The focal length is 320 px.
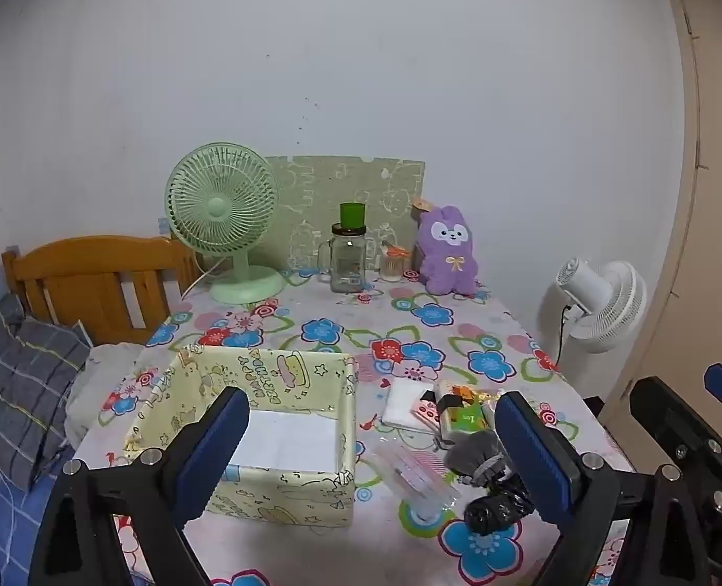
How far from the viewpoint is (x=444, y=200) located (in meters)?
0.757

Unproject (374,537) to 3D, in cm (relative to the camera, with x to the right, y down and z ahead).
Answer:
(1.0, 22.0, 22.7)

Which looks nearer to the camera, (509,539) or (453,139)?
(509,539)

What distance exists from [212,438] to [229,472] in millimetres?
149

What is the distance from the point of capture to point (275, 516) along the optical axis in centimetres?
22.6

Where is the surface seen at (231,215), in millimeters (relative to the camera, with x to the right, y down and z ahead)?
(-224, -135, 513)

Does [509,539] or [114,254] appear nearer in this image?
[509,539]

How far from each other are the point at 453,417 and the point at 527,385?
184 mm

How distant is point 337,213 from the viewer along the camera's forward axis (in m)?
0.754

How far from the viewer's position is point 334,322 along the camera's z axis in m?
0.575

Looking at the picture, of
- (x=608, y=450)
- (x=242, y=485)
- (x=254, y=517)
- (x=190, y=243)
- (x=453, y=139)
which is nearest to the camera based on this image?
(x=242, y=485)

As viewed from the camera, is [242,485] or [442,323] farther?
[442,323]

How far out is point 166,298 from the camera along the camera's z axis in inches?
31.16

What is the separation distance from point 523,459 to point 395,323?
1.634 feet

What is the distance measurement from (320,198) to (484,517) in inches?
27.53

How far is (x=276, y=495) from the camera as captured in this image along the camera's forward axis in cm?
20.4

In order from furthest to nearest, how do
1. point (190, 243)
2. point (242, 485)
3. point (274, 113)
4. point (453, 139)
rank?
point (453, 139) → point (274, 113) → point (190, 243) → point (242, 485)

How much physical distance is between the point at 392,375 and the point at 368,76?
2.098ft

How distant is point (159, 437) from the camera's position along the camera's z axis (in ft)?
0.768

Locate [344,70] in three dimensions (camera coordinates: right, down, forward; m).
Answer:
(-0.042, -0.508, 0.604)

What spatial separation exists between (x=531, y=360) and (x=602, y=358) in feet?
3.134

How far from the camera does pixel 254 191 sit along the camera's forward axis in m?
0.510

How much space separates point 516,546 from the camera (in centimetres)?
20.2
